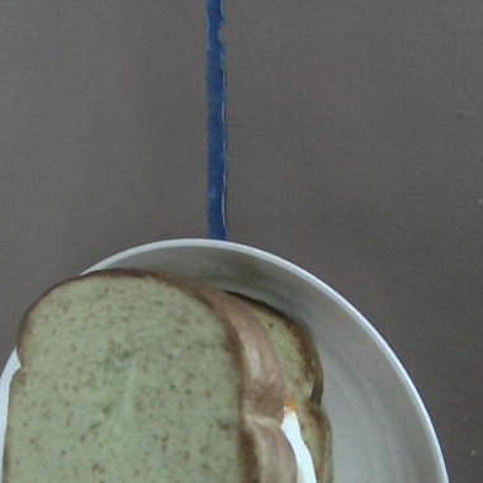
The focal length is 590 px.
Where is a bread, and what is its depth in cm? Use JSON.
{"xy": [148, 393], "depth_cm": 15.1}
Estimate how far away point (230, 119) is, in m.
0.287
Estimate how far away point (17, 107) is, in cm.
34.4
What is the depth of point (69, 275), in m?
0.309
